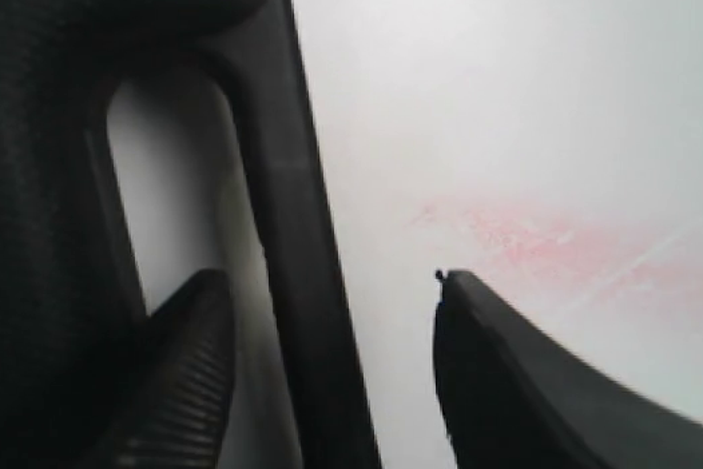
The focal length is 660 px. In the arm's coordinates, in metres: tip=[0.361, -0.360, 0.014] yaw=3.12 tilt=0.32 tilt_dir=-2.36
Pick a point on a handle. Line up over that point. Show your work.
Handle: at (301, 222)
Where the gripper would land: (334, 347)
Gap right in the picture ≈ -0.007 m
Gap up in the picture ≈ 0.024 m
Picture right, in the arm's axes = (cos(yaw), sin(yaw)) = (cos(3.12), sin(3.12)) = (-1.000, 0.022)
Picture up, in the arm's axes = (-sin(yaw), cos(yaw)) = (-0.022, -1.000)
Move = gap right × picture right + gap up × picture up = -0.007 × (-1.000, 0.022) + 0.024 × (-0.022, -1.000) = (0.006, -0.024) m
Goal = tip + move = (0.361, -0.360) + (0.006, -0.024) = (0.367, -0.384) m
Distance to move = √(0.006² + (-0.024)²) = 0.025 m
Lined up already (within 0.02 m)? 0.025 ≥ 0.02, so no
